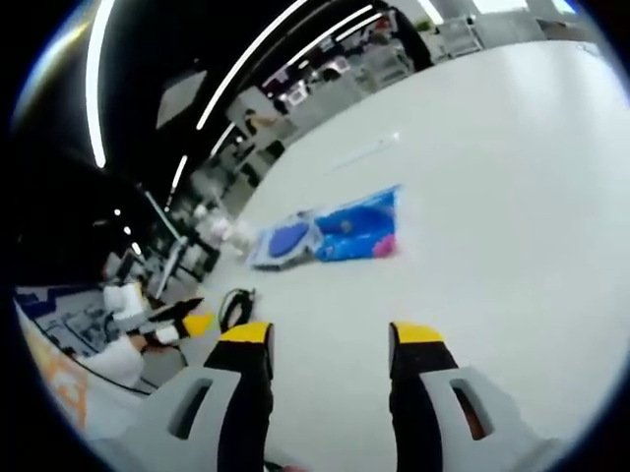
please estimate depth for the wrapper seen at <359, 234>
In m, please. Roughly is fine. 0.27 meters.
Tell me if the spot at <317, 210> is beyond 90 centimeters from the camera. Nope.
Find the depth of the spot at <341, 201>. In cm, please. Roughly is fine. 38 centimeters.
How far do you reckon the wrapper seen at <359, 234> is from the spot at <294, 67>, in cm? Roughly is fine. 385 centimeters.
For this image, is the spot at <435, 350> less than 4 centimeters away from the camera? Nope.
